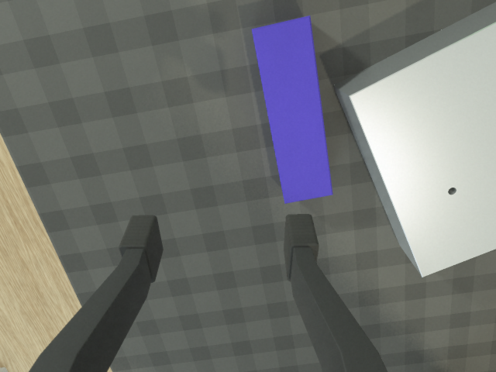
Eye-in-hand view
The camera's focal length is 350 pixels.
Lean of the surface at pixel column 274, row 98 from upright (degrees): 90 degrees
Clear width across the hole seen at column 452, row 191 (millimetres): 5 mm
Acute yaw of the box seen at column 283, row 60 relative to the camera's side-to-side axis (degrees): 78 degrees
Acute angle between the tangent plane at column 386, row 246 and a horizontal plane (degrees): 0 degrees
